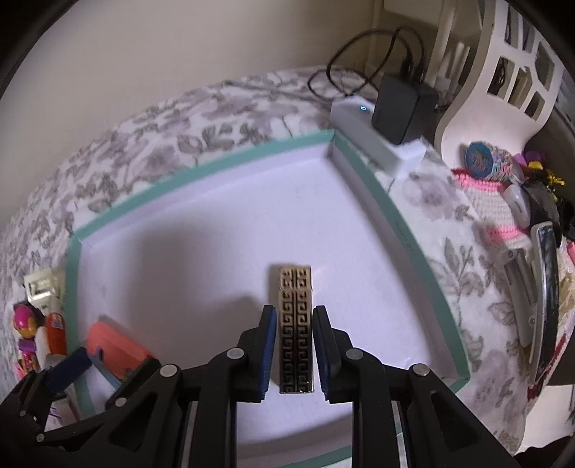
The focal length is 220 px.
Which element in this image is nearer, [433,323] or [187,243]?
[433,323]

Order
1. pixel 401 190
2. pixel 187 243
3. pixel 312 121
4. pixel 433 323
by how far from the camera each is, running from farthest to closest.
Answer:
pixel 312 121
pixel 401 190
pixel 187 243
pixel 433 323

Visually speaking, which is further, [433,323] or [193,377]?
[433,323]

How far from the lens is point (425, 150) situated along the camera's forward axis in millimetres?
180

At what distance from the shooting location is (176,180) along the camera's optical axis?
16.5 centimetres

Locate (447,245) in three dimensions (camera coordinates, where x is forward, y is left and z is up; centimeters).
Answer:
(16.3, -14.0, 0.8)

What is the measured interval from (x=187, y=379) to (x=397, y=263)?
0.153 metres

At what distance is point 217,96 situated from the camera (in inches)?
10.76

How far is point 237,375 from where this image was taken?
7.0cm

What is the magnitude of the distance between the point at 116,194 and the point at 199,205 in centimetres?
13.3

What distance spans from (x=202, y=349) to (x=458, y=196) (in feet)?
0.922

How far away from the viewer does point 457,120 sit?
175 millimetres

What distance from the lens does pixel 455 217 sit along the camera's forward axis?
0.175m

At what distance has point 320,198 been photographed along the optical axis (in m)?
0.181

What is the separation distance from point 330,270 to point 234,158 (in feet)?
0.397

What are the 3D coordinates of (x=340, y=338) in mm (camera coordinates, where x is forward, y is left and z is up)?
(91, -21, -37)

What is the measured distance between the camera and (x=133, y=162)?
0.220 metres
